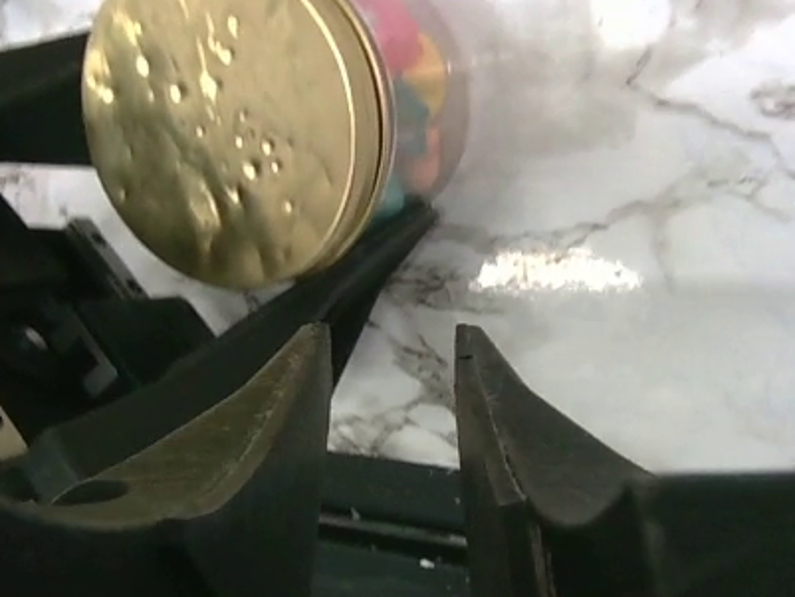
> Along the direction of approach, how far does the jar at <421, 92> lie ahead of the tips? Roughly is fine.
8 centimetres
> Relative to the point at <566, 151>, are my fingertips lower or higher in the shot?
lower
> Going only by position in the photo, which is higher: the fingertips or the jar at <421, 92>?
the jar at <421, 92>
